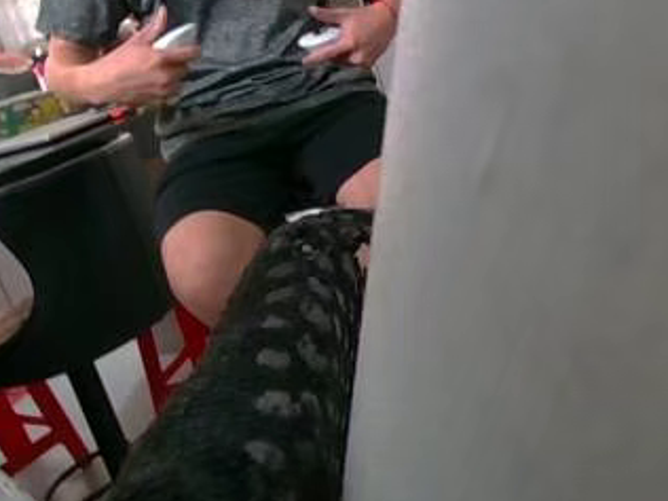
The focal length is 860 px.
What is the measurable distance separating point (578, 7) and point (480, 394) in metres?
0.026

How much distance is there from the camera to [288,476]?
63 millimetres

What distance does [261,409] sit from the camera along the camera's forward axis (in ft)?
0.214

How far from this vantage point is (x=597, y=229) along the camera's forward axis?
5.3cm

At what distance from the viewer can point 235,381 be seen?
0.221ft

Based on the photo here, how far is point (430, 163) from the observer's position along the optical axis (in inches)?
2.19

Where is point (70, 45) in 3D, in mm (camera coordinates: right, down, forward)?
(-374, -295, 1248)

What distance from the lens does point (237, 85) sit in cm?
139.0

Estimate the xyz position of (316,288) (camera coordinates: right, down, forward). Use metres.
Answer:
(-0.001, 0.003, 0.074)

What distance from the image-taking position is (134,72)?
1112 millimetres

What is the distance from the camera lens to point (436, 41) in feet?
0.179

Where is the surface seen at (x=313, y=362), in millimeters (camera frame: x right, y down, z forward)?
(-1, 9, 69)

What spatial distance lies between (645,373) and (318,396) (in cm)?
2.6

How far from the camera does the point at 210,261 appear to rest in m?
1.085

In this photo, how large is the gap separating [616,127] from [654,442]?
2.0cm

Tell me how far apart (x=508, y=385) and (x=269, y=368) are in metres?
0.021

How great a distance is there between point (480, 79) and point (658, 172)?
0.013 meters
